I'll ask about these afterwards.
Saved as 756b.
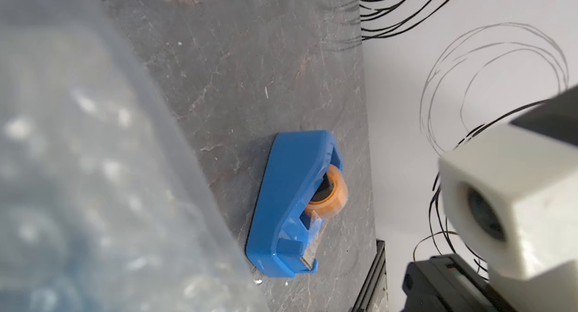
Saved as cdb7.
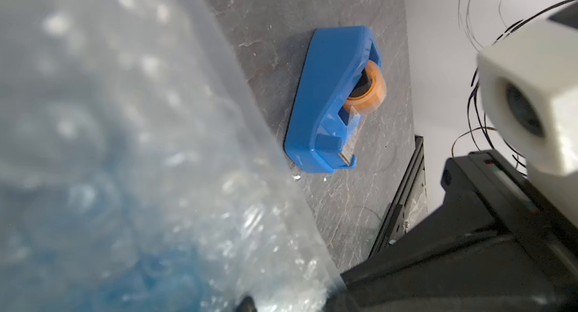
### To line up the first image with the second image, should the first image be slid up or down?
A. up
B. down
A

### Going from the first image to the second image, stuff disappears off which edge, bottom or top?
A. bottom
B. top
B

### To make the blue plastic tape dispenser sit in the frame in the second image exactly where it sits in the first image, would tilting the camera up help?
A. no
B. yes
B

